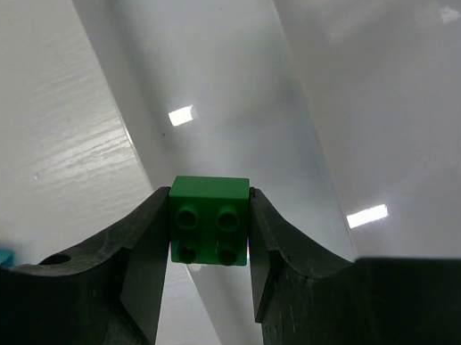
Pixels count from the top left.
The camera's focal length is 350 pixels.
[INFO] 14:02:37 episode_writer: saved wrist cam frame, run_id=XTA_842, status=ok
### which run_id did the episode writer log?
The logged run_id is XTA_842.

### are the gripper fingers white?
No, they're black.

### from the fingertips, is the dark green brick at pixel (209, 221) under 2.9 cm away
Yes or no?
yes

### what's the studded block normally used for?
It's a toy building brick, used for snapping together with others to build things.

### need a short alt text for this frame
A black two-finger gripper holds a green toy brick over a smooth white tray.

